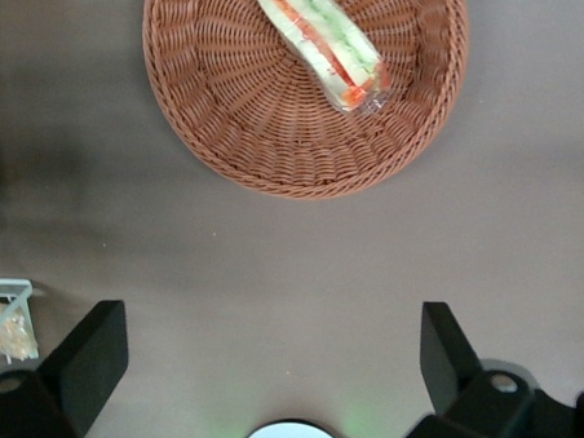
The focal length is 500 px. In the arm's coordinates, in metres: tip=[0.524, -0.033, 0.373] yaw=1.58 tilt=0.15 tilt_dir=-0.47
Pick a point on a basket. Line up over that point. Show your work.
Basket: pixel (197, 78)
Where the gripper would land: (325, 95)
Error right in the image ≈ -0.129 m
Error up in the image ≈ 0.019 m
Image right, in the arm's axes = (cos(yaw), sin(yaw)) = (cos(1.58), sin(1.58)) = (-0.009, 1.000)
Image up, in the arm's axes = (-sin(yaw), cos(yaw)) = (-1.000, -0.009)
Move = error right * image right + error up * image up = -0.129 * (-0.009, 1.000) + 0.019 * (-1.000, -0.009) = (-0.018, -0.129) m
Goal = tip + move = (0.524, -0.033) + (-0.018, -0.129) = (0.506, -0.162) m
Distance to move = sqrt((-0.018)^2 + (-0.129)^2) = 0.130 m
Lined up already (within 0.02 m)? 0.130 >= 0.02, so no
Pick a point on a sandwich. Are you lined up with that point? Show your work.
Sandwich: pixel (322, 38)
Where the gripper would land: (325, 95)
Error right in the image ≈ 0.002 m
Error up in the image ≈ 0.065 m
Image right, in the arm's axes = (cos(yaw), sin(yaw)) = (cos(1.58), sin(1.58)) = (-0.009, 1.000)
Image up, in the arm's axes = (-sin(yaw), cos(yaw)) = (-1.000, -0.009)
Move = error right * image right + error up * image up = 0.002 * (-0.009, 1.000) + 0.065 * (-1.000, -0.009) = (-0.065, 0.001) m
Goal = tip + move = (0.524, -0.033) + (-0.065, 0.001) = (0.459, -0.032) m
Distance to move = sqrt((-0.065)^2 + 0.001^2) = 0.065 m
Lined up (within 0.02 m)? 0.065 >= 0.02, so no
